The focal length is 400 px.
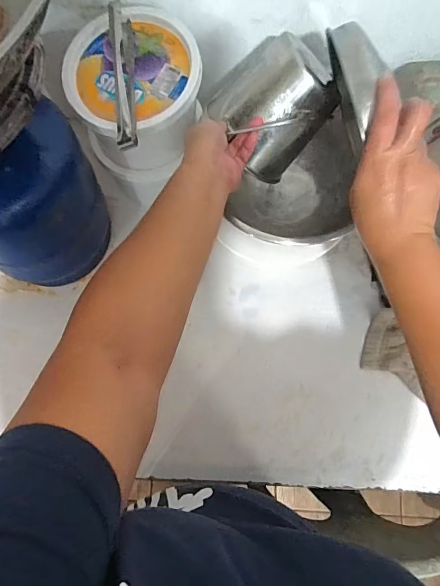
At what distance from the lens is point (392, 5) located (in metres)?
0.562

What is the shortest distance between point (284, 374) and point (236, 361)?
7.7cm

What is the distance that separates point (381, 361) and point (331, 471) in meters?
0.184

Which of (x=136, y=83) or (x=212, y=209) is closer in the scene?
(x=212, y=209)

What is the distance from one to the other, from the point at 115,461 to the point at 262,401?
40.9cm

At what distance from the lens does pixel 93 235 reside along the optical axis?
1.920 feet

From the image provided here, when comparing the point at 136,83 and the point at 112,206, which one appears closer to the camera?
the point at 136,83

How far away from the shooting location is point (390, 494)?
1348 mm

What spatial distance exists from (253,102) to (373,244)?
0.236 meters

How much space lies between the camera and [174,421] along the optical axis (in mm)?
601

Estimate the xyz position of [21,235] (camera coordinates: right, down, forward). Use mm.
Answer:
(-241, -68, 483)

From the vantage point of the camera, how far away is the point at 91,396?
248mm

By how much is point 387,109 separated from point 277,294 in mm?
324

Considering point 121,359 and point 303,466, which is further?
point 303,466

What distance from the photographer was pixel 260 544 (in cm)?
26.0

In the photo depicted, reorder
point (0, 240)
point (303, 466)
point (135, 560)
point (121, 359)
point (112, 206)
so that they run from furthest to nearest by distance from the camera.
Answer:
point (112, 206)
point (303, 466)
point (0, 240)
point (121, 359)
point (135, 560)

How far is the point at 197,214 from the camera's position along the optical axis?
15.06 inches

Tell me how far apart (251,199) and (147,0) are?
0.964 feet

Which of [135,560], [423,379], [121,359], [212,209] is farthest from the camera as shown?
[212,209]

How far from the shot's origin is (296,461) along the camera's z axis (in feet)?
1.914

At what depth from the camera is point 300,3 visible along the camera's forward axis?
0.554 metres

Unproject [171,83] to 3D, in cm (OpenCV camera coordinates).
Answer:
(-6.1, -25.9, 52.2)

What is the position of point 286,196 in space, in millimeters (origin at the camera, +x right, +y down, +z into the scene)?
(107, -155, 668)
